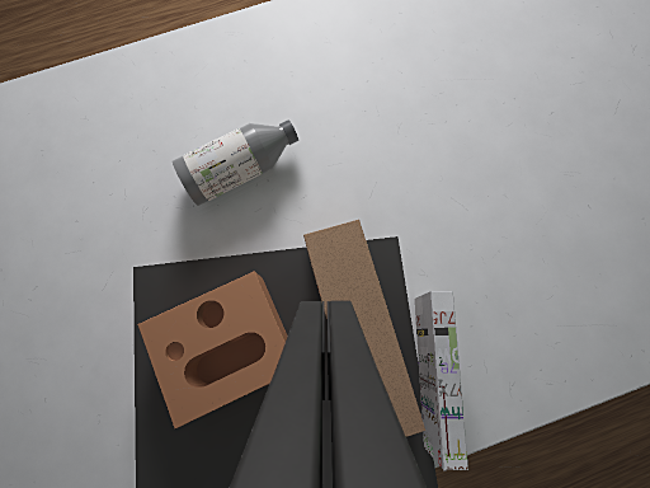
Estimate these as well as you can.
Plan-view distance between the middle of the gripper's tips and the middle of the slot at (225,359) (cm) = 11.7 cm
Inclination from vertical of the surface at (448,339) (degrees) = 90°
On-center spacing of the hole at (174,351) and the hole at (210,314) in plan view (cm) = 5.5 cm
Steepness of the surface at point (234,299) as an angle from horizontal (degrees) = 0°
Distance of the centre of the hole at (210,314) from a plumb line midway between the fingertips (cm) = 13.5 cm
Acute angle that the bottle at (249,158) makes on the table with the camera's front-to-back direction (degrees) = 65°
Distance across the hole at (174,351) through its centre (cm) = 2.1 cm
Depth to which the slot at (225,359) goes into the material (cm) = 4.4 cm
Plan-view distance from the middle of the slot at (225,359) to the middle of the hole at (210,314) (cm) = 5.3 cm
